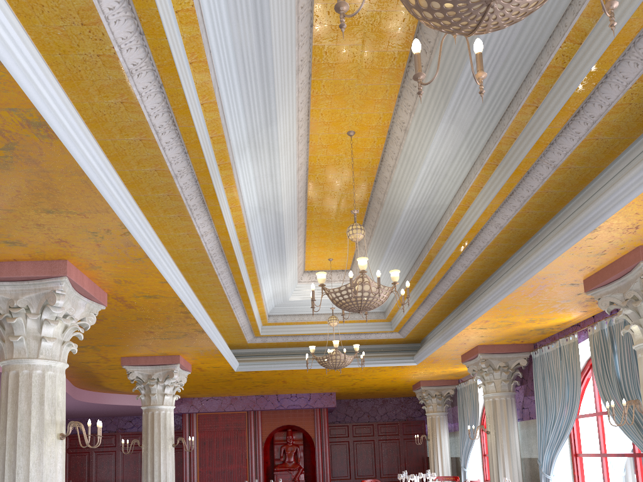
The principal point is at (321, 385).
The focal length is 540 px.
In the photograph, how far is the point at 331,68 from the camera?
16.5 ft

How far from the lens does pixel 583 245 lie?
16.9 feet

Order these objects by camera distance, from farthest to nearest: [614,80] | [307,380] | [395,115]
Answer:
[307,380] > [395,115] > [614,80]

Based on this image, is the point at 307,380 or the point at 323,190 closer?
the point at 323,190

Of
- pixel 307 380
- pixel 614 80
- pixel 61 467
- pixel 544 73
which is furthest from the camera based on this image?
pixel 307 380

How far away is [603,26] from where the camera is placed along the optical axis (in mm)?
3475

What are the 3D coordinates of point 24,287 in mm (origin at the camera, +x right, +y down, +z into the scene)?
(-2786, -924, 5049)

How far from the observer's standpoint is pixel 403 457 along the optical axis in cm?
1862

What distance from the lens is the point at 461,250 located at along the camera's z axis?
22.8 feet

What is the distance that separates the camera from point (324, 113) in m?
5.70

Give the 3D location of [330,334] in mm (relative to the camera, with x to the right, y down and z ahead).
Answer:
(194, -1083, 11486)

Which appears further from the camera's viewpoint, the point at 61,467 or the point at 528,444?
the point at 528,444

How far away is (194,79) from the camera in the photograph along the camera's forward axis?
388cm

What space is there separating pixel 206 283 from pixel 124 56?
4283 mm

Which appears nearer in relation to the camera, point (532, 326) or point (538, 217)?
point (538, 217)

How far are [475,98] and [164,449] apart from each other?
7.51m

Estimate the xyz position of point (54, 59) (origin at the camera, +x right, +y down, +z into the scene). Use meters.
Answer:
(-1.61, -1.97, 3.26)

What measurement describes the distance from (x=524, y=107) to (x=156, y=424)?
770 cm

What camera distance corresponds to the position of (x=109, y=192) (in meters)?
3.83

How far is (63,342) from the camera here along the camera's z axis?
17.6ft

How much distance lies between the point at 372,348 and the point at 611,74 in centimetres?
879

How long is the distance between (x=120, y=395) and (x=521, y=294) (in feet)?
37.6

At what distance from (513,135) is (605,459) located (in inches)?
236
